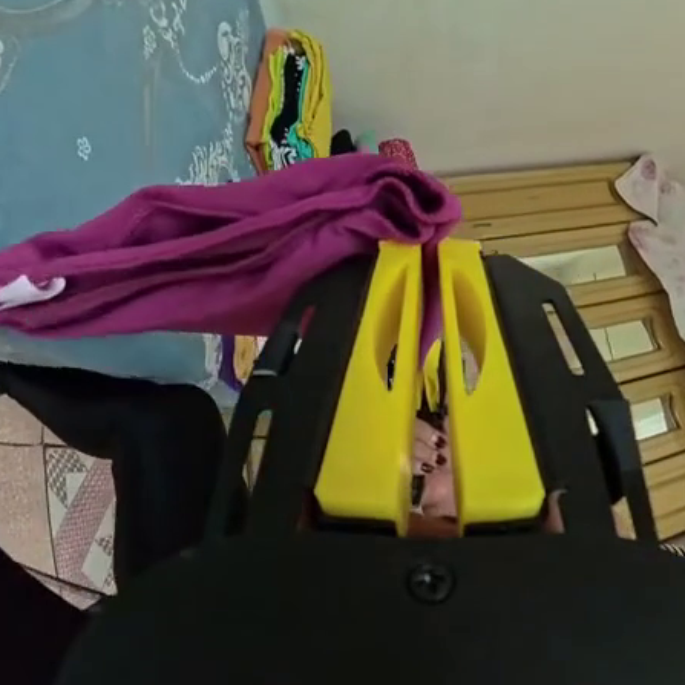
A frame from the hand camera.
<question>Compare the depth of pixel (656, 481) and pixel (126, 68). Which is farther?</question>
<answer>pixel (656, 481)</answer>
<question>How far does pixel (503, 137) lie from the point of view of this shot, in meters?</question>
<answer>1.75</answer>
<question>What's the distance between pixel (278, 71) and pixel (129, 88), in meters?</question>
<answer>0.67</answer>
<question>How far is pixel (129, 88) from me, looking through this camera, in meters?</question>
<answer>0.50</answer>
